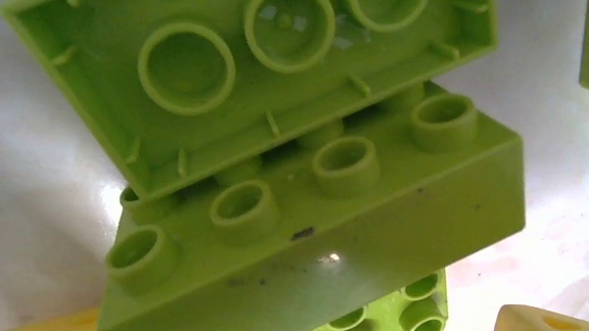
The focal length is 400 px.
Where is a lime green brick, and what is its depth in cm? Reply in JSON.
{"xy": [230, 268], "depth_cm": 5.4}
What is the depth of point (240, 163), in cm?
6.5
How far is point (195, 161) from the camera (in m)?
0.06
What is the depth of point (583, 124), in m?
0.10
